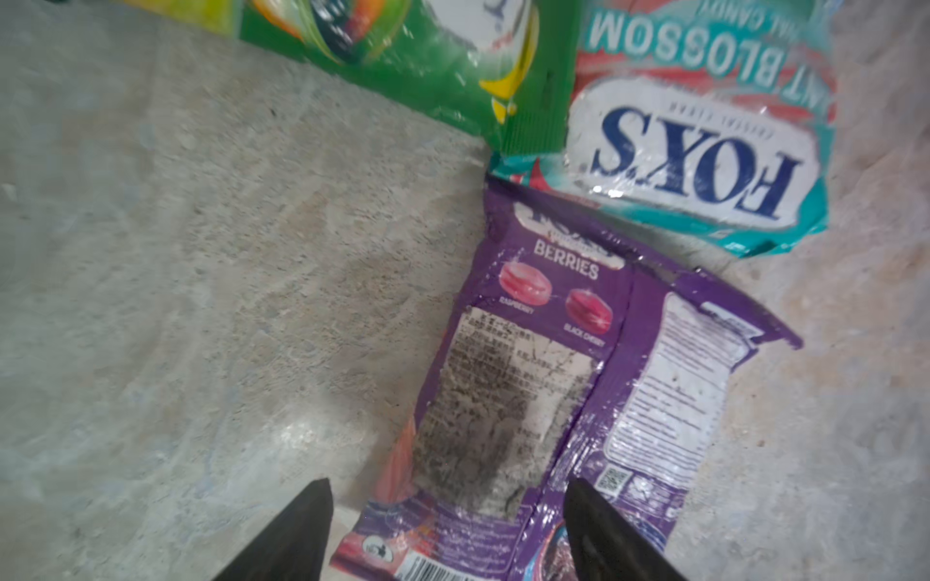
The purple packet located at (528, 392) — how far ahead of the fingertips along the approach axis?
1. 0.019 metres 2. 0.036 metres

1

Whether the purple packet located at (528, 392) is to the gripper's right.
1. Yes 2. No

1

